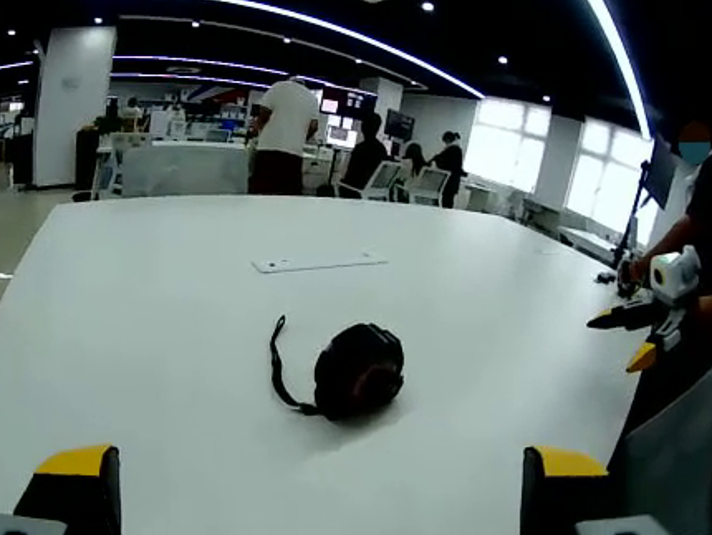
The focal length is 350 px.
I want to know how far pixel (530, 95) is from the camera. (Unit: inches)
Roughly 207.3 in.

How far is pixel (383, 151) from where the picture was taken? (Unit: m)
3.241 m.

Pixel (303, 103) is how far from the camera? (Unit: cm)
About 281.6 cm.

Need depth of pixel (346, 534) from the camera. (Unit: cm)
Around 19.8 cm.

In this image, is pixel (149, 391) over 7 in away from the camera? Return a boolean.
True

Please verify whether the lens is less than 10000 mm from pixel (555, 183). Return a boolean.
True

